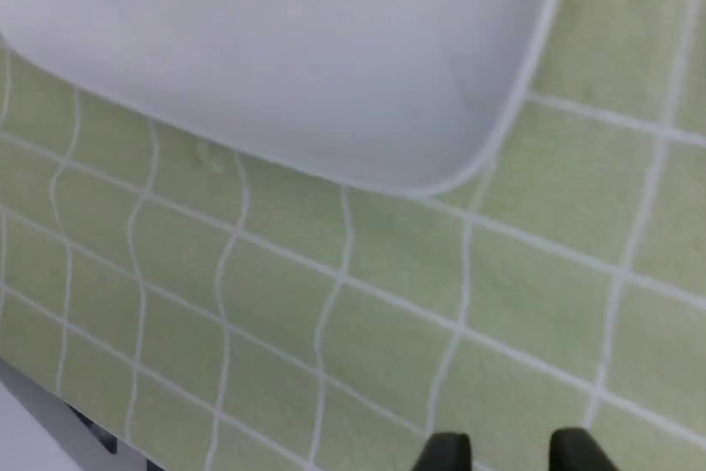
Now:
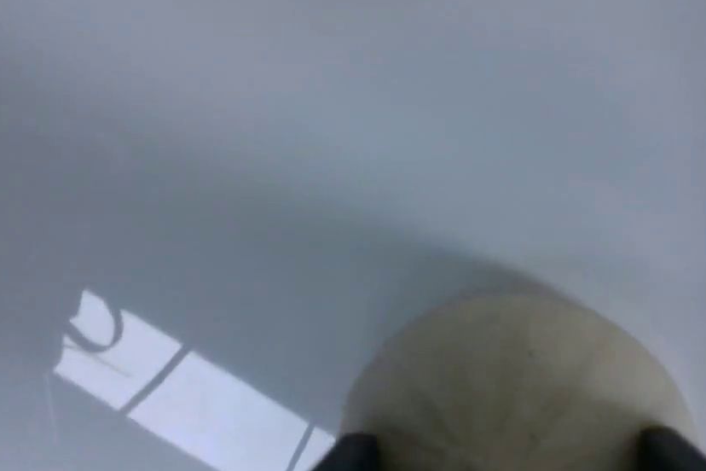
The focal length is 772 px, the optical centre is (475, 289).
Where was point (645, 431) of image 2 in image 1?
on the gripper
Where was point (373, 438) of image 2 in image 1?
on the gripper
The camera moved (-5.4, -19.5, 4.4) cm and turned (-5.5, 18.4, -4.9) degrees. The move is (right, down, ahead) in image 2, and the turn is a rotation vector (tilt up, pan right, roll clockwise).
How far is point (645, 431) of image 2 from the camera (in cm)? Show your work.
Same point in image 1: it moves with the camera, so can't triangulate
Estimated depth: about 11.4 cm
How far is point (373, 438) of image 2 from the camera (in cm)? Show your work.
Same point in image 1: it moves with the camera, so can't triangulate
Estimated depth: about 11.3 cm
